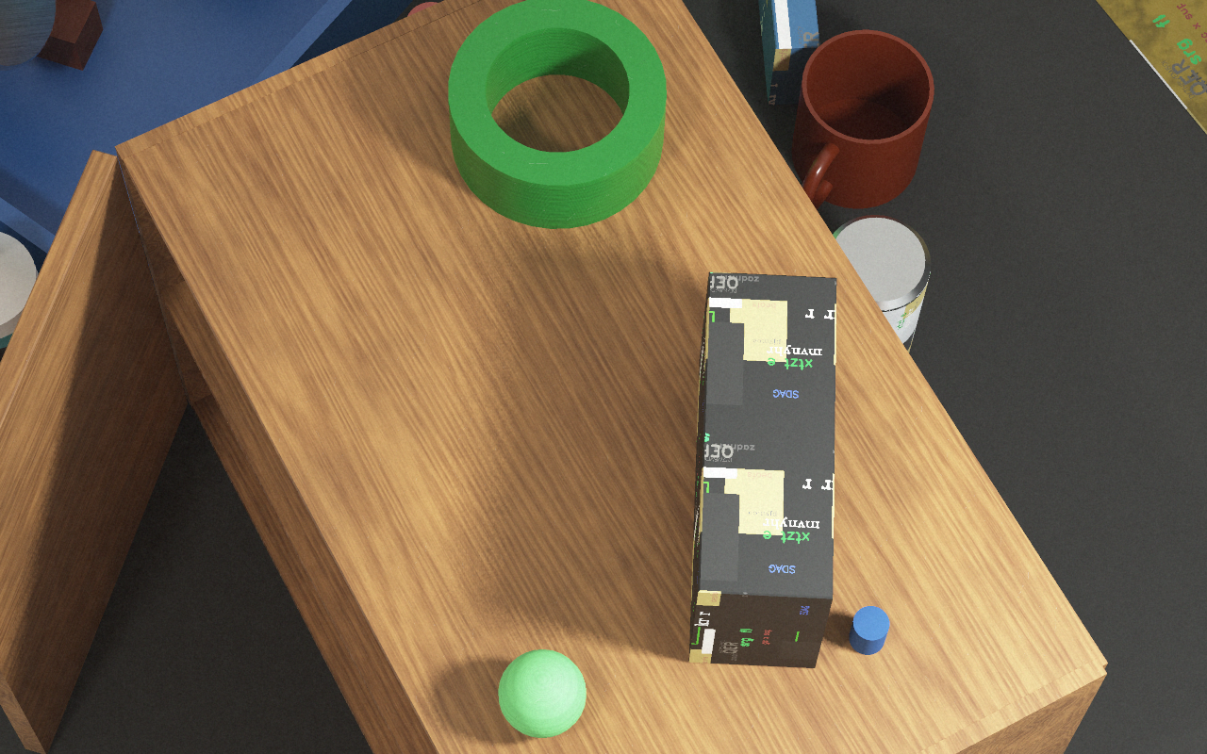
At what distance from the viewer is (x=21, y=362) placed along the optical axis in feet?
4.799

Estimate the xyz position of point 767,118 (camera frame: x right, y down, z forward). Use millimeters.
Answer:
(111, -175, 1908)

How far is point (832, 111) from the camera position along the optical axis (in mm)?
1906

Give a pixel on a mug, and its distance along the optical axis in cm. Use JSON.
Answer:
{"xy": [861, 106], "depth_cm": 190.9}

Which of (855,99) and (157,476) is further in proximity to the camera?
(855,99)

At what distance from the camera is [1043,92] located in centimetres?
192.0

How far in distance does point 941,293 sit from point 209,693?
0.541m

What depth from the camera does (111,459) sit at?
1670 mm

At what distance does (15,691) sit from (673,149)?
0.487 m

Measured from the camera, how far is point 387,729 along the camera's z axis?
67.43 inches

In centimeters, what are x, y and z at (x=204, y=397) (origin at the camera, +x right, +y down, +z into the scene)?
(-25.6, 1.3, 180.4)

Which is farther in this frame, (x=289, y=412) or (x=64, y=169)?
(x=64, y=169)

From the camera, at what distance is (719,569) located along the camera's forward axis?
51.71 inches

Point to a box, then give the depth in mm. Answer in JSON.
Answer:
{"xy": [764, 470], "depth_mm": 1335}

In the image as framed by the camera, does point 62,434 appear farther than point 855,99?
No

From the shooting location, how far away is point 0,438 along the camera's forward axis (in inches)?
57.20

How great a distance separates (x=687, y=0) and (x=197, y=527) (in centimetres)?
50.4

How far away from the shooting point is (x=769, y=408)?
1.349 metres

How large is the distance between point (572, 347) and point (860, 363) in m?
0.150
